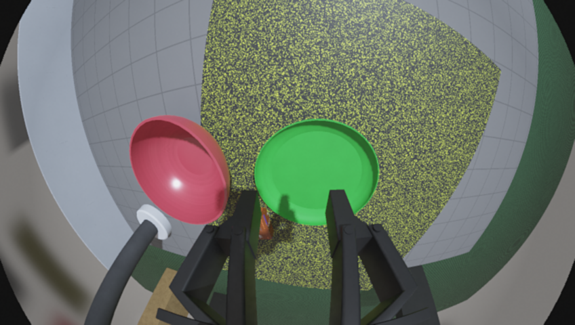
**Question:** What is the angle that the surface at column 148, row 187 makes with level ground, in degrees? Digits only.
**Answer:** 80

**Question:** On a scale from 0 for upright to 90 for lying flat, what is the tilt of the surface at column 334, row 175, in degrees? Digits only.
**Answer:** 90

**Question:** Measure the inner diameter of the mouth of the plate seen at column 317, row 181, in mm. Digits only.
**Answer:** 147

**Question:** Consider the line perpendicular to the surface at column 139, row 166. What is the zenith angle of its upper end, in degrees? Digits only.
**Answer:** 80

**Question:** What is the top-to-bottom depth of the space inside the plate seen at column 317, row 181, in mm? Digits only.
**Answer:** 15

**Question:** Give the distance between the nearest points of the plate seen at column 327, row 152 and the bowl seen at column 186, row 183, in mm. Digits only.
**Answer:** 30

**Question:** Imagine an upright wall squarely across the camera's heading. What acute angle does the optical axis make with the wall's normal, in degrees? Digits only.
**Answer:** 61

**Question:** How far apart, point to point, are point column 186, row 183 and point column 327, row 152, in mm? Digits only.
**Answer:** 208

